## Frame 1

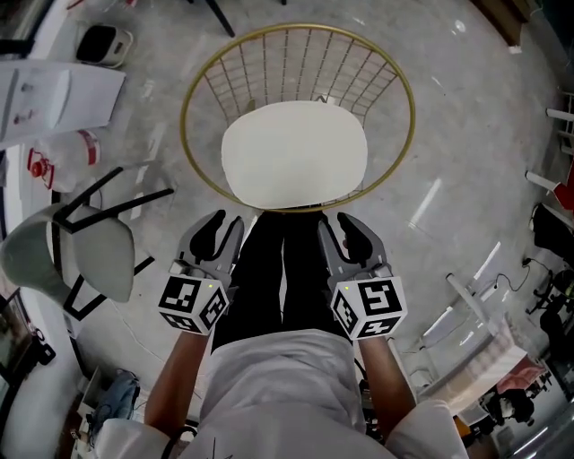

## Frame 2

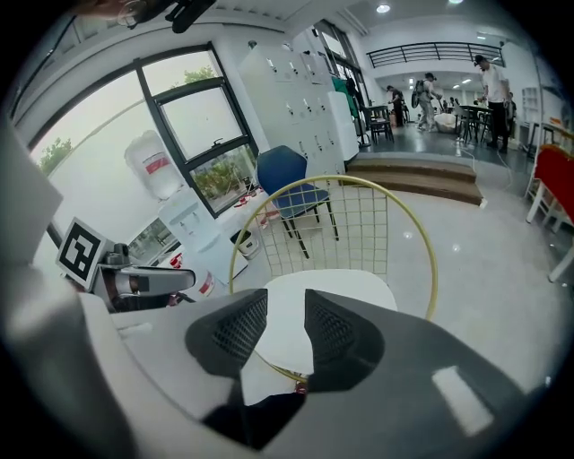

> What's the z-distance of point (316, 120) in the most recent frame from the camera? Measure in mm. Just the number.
1256
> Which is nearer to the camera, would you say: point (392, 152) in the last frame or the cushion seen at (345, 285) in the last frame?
cushion seen at (345, 285) in the last frame
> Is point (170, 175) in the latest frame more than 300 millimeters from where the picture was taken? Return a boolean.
true
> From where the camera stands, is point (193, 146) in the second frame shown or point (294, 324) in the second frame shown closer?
point (294, 324) in the second frame shown
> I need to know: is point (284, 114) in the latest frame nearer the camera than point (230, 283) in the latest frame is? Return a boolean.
false
